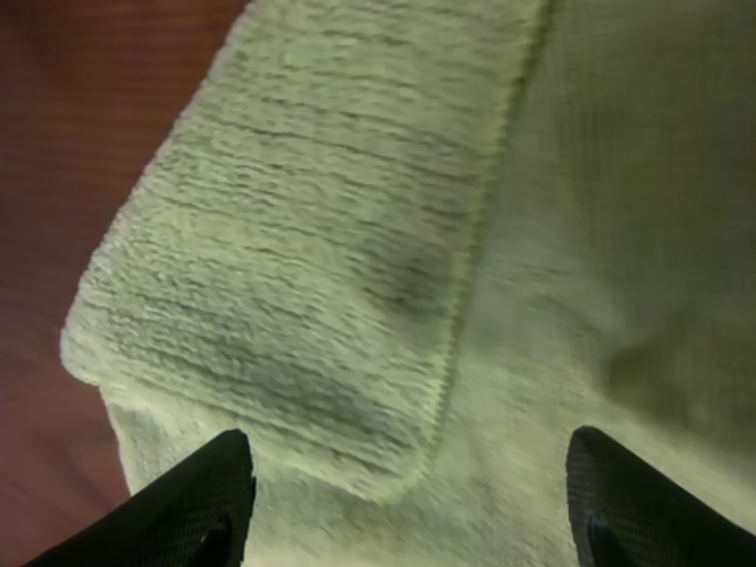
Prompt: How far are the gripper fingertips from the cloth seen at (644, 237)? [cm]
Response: 6.3

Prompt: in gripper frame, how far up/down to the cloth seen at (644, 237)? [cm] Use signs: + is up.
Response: 3.9

